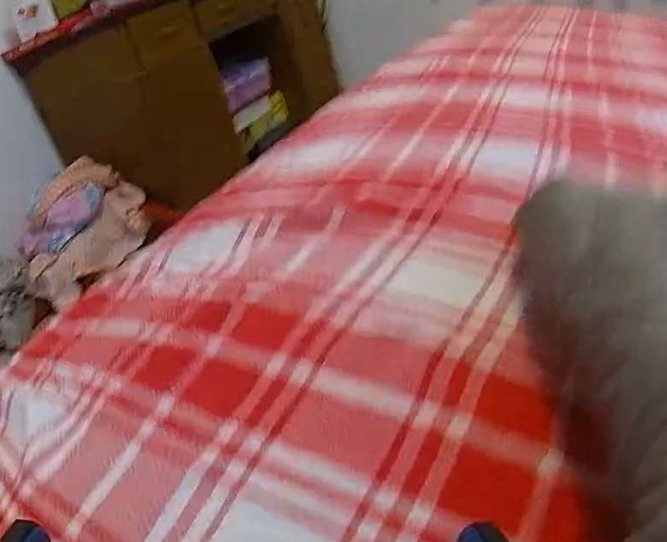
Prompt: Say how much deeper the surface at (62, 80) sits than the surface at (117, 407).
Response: Approximately 48.0 inches.

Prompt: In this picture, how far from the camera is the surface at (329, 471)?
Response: Approximately 7.3 inches.

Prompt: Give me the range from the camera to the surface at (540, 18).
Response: Approximately 36.2 inches.

